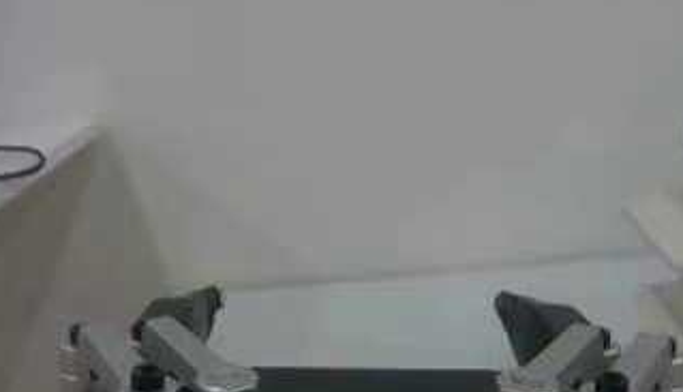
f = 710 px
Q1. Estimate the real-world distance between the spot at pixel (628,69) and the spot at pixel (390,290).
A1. 32.1 cm

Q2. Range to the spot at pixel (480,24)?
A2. 67.3 cm

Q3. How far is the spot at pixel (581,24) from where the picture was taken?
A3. 66.9 cm

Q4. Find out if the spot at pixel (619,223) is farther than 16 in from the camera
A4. yes

